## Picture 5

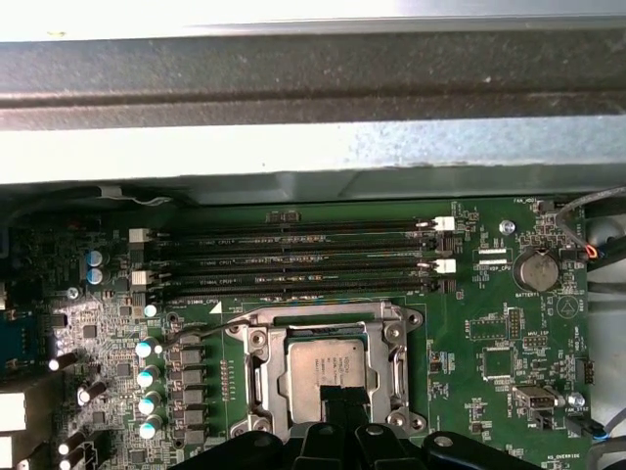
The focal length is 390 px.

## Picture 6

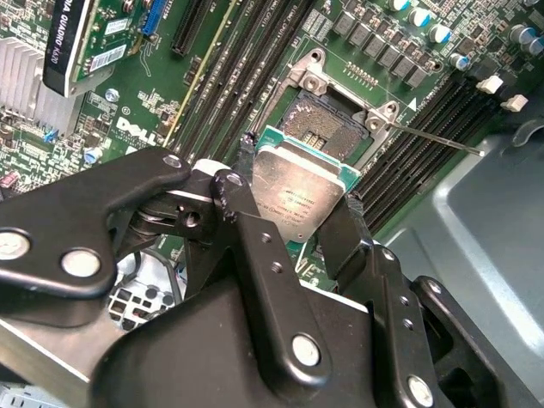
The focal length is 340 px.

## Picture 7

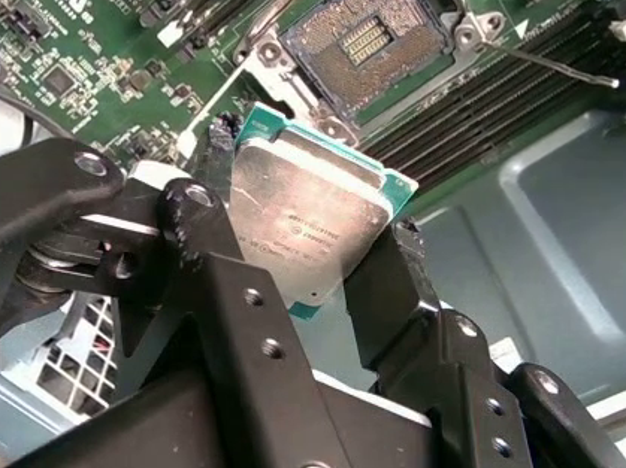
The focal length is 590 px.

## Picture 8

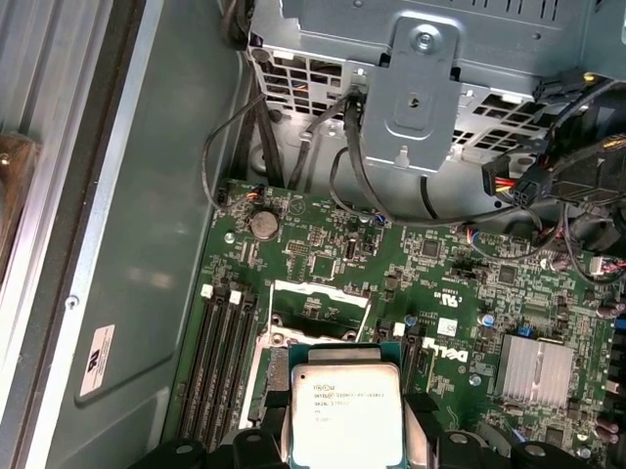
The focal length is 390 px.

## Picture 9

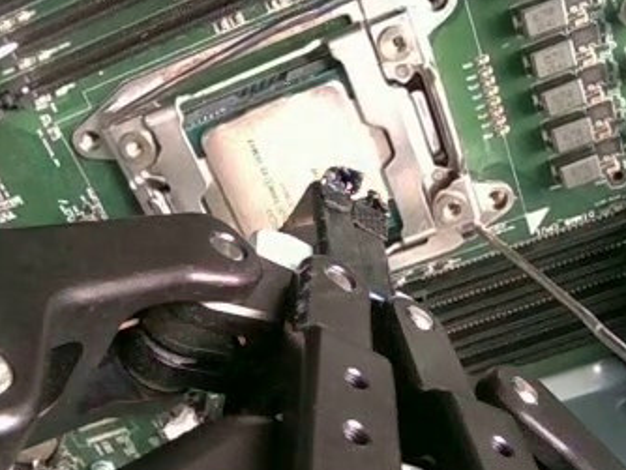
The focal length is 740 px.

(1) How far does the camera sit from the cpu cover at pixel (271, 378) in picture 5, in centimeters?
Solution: 19.5 cm
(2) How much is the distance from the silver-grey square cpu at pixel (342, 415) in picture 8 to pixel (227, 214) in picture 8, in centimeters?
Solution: 18.5 cm
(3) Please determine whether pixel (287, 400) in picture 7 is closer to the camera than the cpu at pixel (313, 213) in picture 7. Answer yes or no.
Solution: yes
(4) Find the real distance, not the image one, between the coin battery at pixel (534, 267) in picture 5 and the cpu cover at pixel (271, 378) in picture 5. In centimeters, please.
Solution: 14.8 cm
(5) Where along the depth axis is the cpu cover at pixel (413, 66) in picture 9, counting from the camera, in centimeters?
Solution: 18.6 cm
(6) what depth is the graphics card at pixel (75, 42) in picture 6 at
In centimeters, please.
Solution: 12.5 cm
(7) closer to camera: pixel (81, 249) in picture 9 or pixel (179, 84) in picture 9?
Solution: pixel (81, 249) in picture 9
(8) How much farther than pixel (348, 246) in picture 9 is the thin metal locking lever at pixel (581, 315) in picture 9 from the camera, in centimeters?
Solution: 7.2 cm
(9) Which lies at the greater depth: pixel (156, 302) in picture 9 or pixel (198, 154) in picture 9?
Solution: pixel (198, 154) in picture 9
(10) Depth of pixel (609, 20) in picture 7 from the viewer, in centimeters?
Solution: 25.8 cm
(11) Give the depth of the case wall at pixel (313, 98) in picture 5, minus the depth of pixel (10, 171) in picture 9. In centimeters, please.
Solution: -14.4 cm
